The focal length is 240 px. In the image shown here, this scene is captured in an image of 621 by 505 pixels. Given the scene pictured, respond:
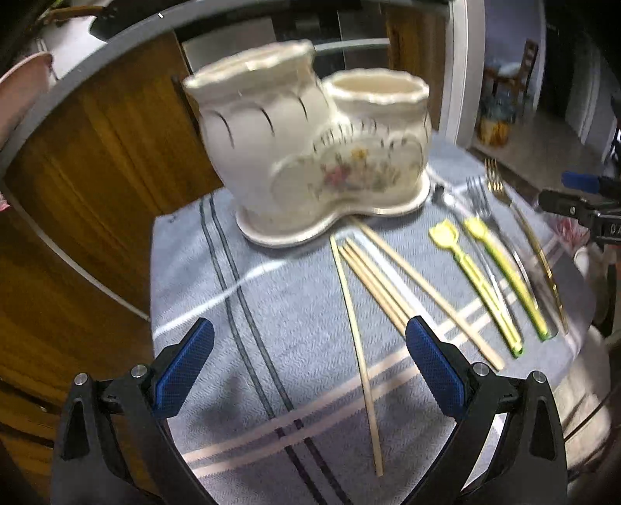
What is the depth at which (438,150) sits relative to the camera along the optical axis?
26.7cm

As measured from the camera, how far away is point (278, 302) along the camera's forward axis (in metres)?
0.184

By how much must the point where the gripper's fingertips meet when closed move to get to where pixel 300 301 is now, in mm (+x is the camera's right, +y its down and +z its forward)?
(-5, 1, 52)

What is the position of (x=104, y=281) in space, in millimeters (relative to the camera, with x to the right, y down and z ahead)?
(-540, 69, 462)

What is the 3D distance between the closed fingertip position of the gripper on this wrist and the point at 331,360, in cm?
4.7

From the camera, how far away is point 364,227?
0.690 feet

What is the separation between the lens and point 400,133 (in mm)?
134

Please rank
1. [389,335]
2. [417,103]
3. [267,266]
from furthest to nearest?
[267,266] > [389,335] > [417,103]

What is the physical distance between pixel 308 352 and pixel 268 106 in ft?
0.515

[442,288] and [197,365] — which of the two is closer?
[197,365]

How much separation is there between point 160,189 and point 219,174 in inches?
15.88

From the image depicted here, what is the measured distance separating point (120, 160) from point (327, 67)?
53.4 cm

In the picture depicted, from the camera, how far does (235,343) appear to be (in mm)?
168

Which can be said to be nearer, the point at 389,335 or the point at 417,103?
the point at 417,103

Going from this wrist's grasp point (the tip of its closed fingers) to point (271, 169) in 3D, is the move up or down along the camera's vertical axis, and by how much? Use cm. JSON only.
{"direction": "up", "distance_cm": 8.5}

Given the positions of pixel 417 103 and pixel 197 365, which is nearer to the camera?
pixel 197 365

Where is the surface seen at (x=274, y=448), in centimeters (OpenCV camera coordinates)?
(-2.2, 12.9, 12.0)

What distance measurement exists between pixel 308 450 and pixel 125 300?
680 millimetres

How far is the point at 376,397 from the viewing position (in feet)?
0.435

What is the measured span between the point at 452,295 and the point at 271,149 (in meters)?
0.167

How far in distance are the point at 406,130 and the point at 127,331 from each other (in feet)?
2.403

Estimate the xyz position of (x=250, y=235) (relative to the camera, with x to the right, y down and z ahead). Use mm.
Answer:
(-49, -17, 198)

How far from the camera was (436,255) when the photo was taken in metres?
0.184

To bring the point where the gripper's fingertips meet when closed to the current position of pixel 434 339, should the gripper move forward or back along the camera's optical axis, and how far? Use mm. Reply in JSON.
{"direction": "back", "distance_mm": 45}

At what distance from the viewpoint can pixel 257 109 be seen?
0.108 metres

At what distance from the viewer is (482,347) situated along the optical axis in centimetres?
13.1

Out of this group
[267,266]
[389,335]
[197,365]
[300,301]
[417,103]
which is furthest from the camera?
[267,266]
